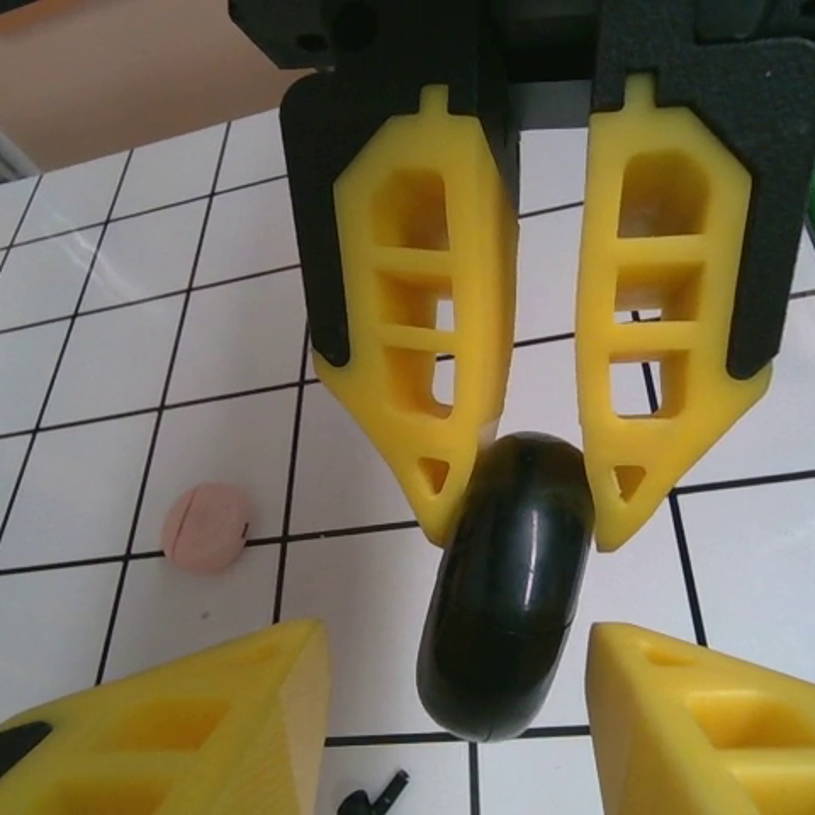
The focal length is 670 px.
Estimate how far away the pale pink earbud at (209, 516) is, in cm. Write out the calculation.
True size ≈ 5.0 cm
Edges: (191, 573), (221, 483)
Apparent size = sqrt((221 - 191)^2 + (573 - 483)^2) = 95 px
Depth = focal length * true size / apparent size = 670 * 5.0 / 95 = 35.3 cm
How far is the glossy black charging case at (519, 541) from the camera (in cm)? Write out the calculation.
True size ≈ 4.7 cm
Edges: (468, 739), (548, 435)
Apparent size = sqrt((548 - 468)^2 + (739 - 435)^2) = 314 px
Depth = focal length * true size / apparent size = 670 * 4.7 / 314 = 10.0 cm
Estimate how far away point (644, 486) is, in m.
0.10
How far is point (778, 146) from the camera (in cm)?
7.7
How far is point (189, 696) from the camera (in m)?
0.07
